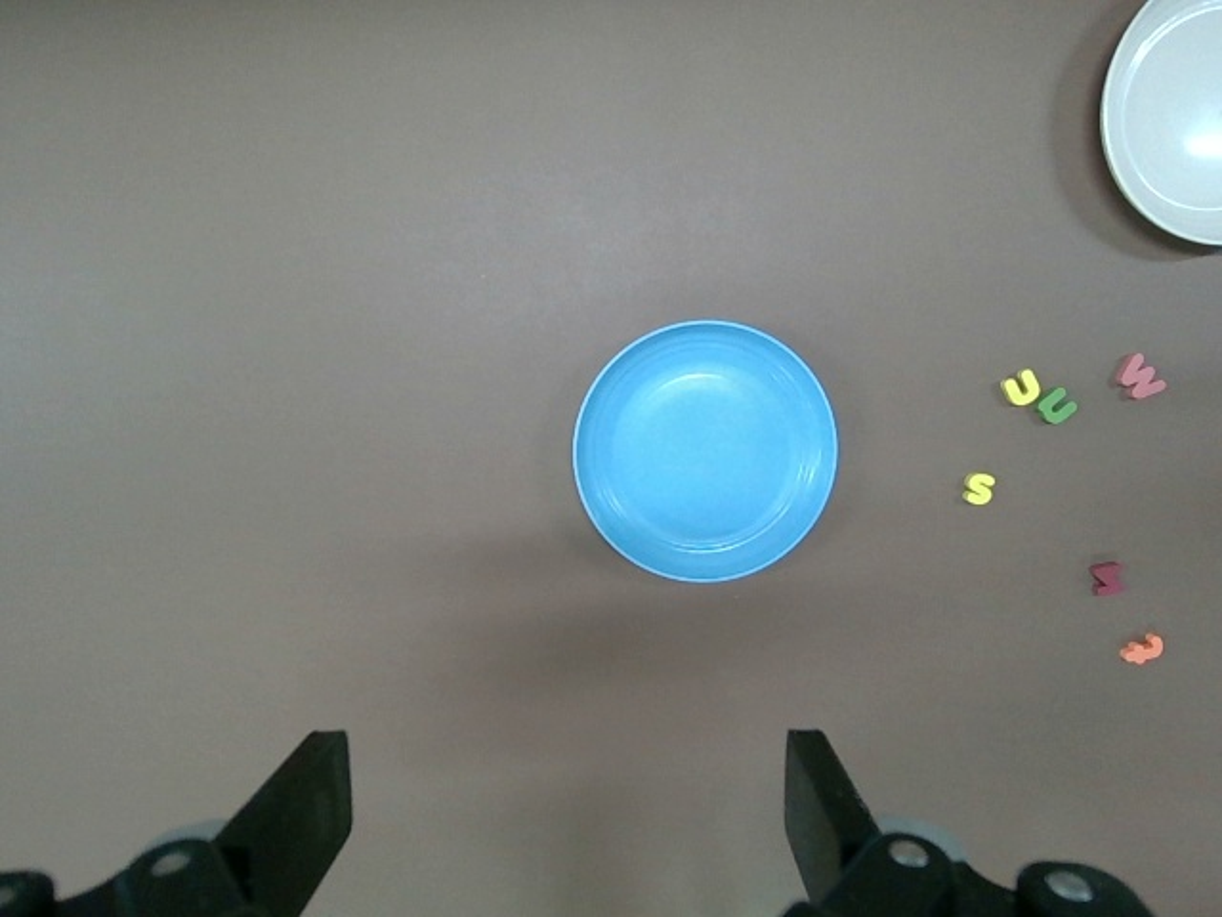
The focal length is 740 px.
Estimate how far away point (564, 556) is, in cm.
58.9
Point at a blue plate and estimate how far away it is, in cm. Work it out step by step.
Pixel: (707, 425)
Opposite edges: (573, 451), (837, 451)
Apparent size = 837 - 573 = 264 px
Physical size ≈ 19.7 cm
Depth = focal length × physical size / apparent size = 740 × 19.7 / 264 = 55.2 cm
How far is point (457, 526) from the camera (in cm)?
58.7
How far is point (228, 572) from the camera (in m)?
0.594
